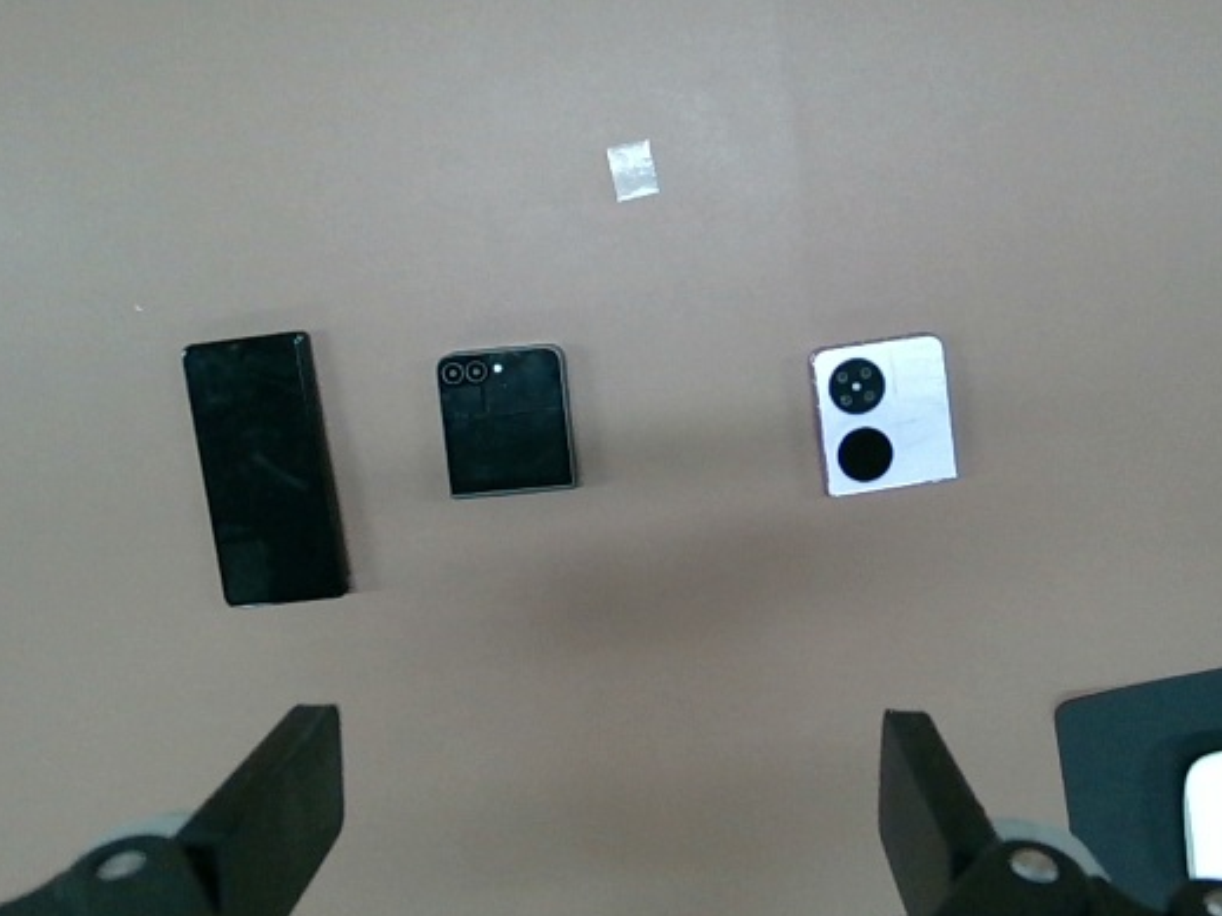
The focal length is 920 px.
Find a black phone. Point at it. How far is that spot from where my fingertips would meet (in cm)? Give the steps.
Where the fingertips would meet: at (614, 729), depth ≈ 16.4 cm
Black phone: at (253, 387), depth ≈ 52.0 cm
Forward = object depth - fingertip depth = 52.0 - 16.4 = 35.6 cm
Right of the fingertips ≈ -22.9 cm
Down from the fingertips ≈ -6.1 cm
Distance = √(forward² + right² + down²) = √(35.6² + (-22.9)² + (-6.1)²) = 42.8 cm
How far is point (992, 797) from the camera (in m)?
0.561
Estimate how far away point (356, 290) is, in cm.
52.0
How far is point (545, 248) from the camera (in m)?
0.517
